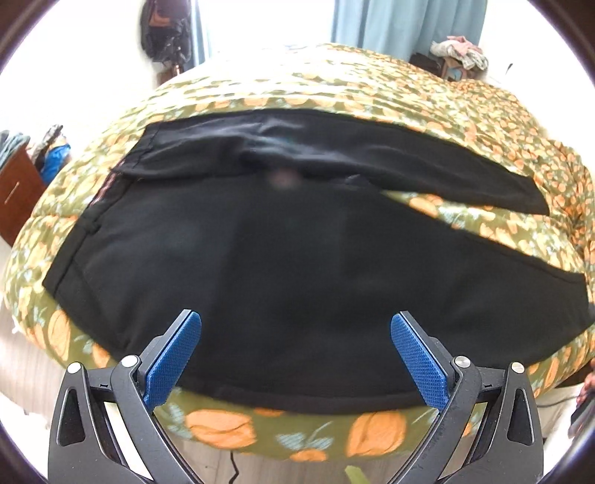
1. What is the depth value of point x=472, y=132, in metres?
0.475 m
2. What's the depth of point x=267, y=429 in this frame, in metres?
0.127 m
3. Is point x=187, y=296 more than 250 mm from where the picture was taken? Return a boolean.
False
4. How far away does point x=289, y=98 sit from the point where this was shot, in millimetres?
380 mm
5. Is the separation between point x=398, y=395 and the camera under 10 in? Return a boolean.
True
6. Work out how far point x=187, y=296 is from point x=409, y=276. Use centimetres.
18.8 cm
